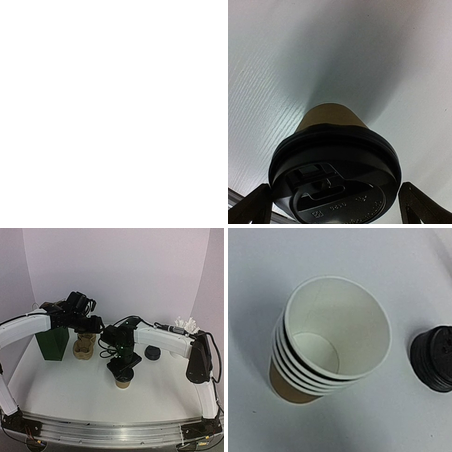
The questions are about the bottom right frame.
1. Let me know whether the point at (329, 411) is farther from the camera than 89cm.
no
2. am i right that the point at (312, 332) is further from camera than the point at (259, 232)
no
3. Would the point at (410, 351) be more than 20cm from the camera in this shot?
yes
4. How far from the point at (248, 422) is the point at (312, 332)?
~11.8cm
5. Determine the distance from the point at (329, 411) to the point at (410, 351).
~15.0cm
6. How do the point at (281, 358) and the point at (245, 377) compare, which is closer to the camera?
the point at (281, 358)
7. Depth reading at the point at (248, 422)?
~32.2cm
